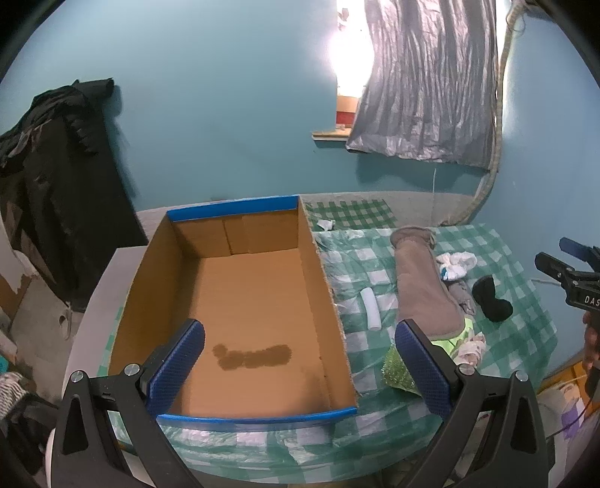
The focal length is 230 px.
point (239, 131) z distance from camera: 34.8 in
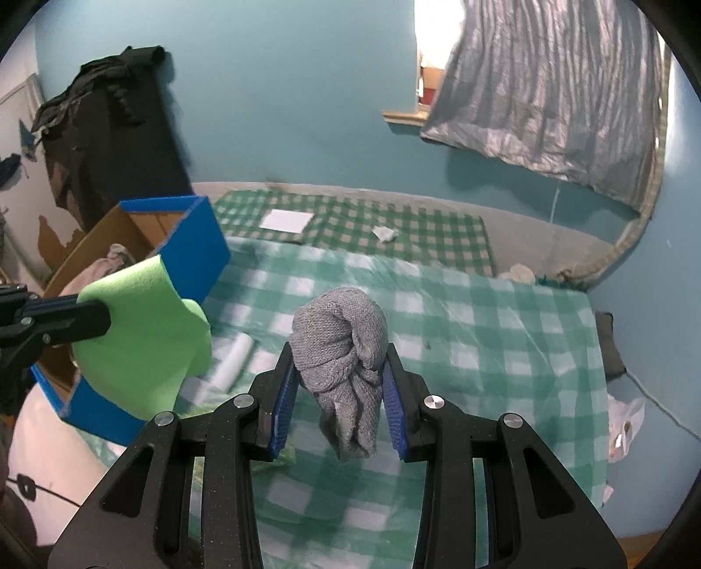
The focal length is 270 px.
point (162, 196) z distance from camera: 41.9 in
